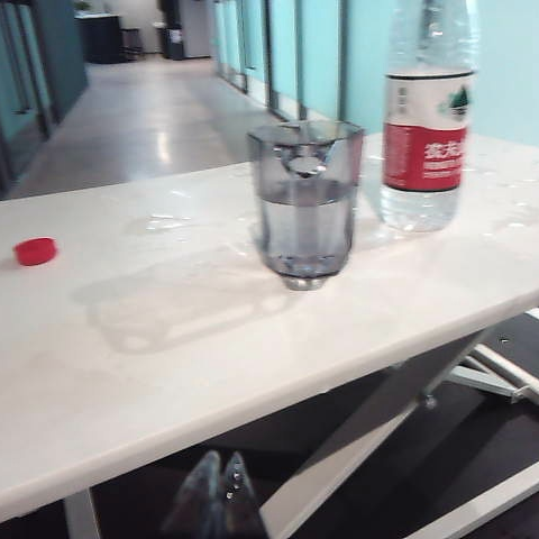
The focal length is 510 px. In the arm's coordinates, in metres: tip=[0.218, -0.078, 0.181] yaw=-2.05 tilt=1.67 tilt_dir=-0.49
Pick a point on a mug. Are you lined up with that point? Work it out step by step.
Mug: pixel (303, 202)
Where the gripper would land if lowered straight down: below the image
Error right in the image ≈ 0.026 m
Error up in the image ≈ 0.262 m
Image right, in the arm's axes = (cos(yaw), sin(yaw)) = (cos(-2.05), sin(-2.05)) = (-0.461, -0.887)
Image up, in the arm's axes = (-sin(yaw), cos(yaw)) = (0.887, -0.461)
Move = error right × image right + error up × image up = 0.026 × (-0.461, -0.887) + 0.262 × (0.887, -0.461) = (0.220, -0.144) m
Goal = tip + move = (0.218, -0.078) + (0.220, -0.144) = (0.438, -0.222) m
Length of the move = √(0.220² + (-0.144)²) = 0.263 m
Lined up (within 0.02 m)? 0.263 ≥ 0.02, so no
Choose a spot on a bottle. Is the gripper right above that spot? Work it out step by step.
Bottle: pixel (425, 147)
Where the gripper would land if lowered straight down: below the image
Error right in the image ≈ 0.128 m
Error up in the image ≈ 0.343 m
Image right, in the arm's axes = (cos(yaw), sin(yaw)) = (cos(-2.05), sin(-2.05)) = (-0.461, -0.887)
Image up, in the arm's axes = (-sin(yaw), cos(yaw)) = (0.887, -0.461)
Move = error right × image right + error up × image up = 0.128 × (-0.461, -0.887) + 0.343 × (0.887, -0.461) = (0.245, -0.272) m
Goal = tip + move = (0.218, -0.078) + (0.245, -0.272) = (0.463, -0.350) m
Length of the move = √(0.245² + (-0.272)²) = 0.366 m
Lined up (within 0.02 m)? 0.366 ≥ 0.02, so no
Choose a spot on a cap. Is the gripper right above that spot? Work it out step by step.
Cap: pixel (34, 249)
Where the gripper would land if lowered straight down: below the image
Error right in the image ≈ -0.200 m
Error up in the image ≈ 0.328 m
Image right, in the arm's axes = (cos(yaw), sin(yaw)) = (cos(-2.05), sin(-2.05)) = (-0.461, -0.887)
Image up, in the arm's axes = (-sin(yaw), cos(yaw)) = (0.887, -0.461)
Move = error right × image right + error up × image up = -0.200 × (-0.461, -0.887) + 0.328 × (0.887, -0.461) = (0.383, 0.026) m
Goal = tip + move = (0.218, -0.078) + (0.383, 0.026) = (0.601, -0.052) m
Length of the move = √(0.383² + 0.026²) = 0.384 m
Lined up (within 0.02 m)? 0.384 ≥ 0.02, so no
